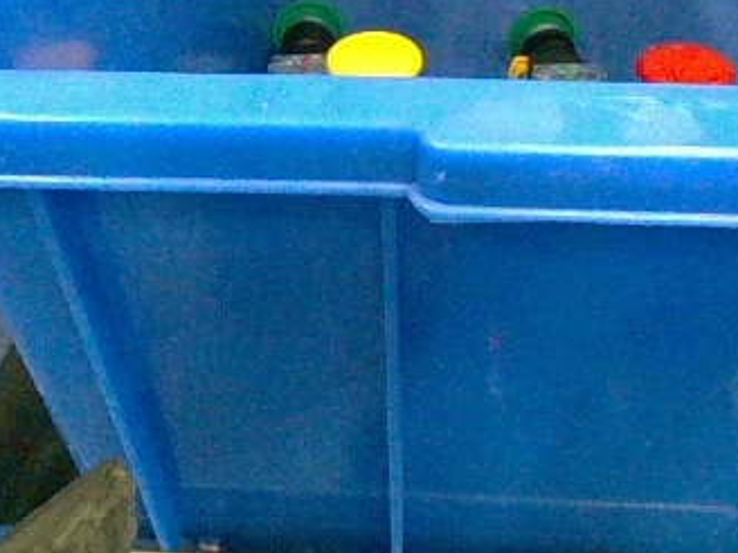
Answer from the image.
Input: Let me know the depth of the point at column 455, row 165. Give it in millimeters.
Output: Approximately 140 millimeters.
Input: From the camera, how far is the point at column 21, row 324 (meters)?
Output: Approximately 0.200 meters.
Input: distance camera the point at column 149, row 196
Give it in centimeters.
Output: Approximately 16.8 centimeters.
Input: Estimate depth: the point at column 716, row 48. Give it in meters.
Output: Approximately 0.506 meters.
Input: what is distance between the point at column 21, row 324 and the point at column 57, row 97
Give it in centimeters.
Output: Approximately 6.6 centimeters.
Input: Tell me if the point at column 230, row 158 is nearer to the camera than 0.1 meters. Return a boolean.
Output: False
